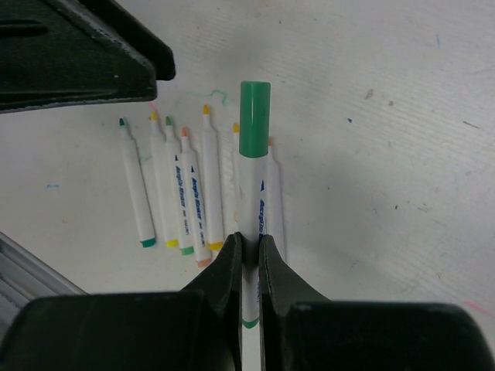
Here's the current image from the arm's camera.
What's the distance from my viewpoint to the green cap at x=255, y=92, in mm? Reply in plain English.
From where the picture was taken, the green cap at x=255, y=92 is about 118 millimeters away.
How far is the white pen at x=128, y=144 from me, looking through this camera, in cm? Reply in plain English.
The white pen at x=128, y=144 appears at a camera distance of 26 centimeters.
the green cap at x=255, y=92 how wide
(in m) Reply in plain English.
The real width of the green cap at x=255, y=92 is roughly 0.01 meters.
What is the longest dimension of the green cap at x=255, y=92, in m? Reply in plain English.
The longest measurement of the green cap at x=255, y=92 is around 0.03 meters.
